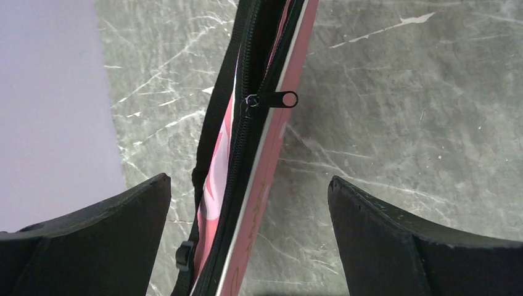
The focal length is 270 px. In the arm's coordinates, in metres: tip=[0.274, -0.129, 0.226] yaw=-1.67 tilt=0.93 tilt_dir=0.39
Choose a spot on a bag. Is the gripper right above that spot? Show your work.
Bag: at (253, 101)
Spot straight below the gripper: (249, 180)
Gap right in the image ≈ 0.004 m
Gap up in the image ≈ 0.044 m
Image right, in the arm's axes = (cos(yaw), sin(yaw)) = (cos(-1.67), sin(-1.67)) = (-0.099, -0.995)
Image up, in the arm's axes = (-sin(yaw), cos(yaw)) = (0.995, -0.099)
Move = gap right · image right + gap up · image up = 0.004 · (-0.099, -0.995) + 0.044 · (0.995, -0.099) = (0.043, -0.008) m
New position = tip + move = (0.274, -0.129) + (0.043, -0.008) = (0.317, -0.137) m
Distance to move = √(0.043² + (-0.008)²) = 0.044 m
Lined up (within 0.02 m)? 0.044 ≥ 0.02, so no
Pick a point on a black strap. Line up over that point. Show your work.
Black strap: at (211, 135)
Spot straight below the gripper: (249, 180)
Gap right in the image ≈ -0.058 m
Gap up in the image ≈ 0.022 m
Image right, in the arm's axes = (cos(yaw), sin(yaw)) = (cos(-1.67), sin(-1.67)) = (-0.099, -0.995)
Image up, in the arm's axes = (-sin(yaw), cos(yaw)) = (0.995, -0.099)
Move = gap right · image right + gap up · image up = -0.058 · (-0.099, -0.995) + 0.022 · (0.995, -0.099) = (0.028, 0.056) m
New position = tip + move = (0.274, -0.129) + (0.028, 0.056) = (0.302, -0.073) m
Distance to move = √(0.028² + 0.056²) = 0.063 m
Lined up to begin with (within 0.02 m)? 0.063 ≥ 0.02, so no
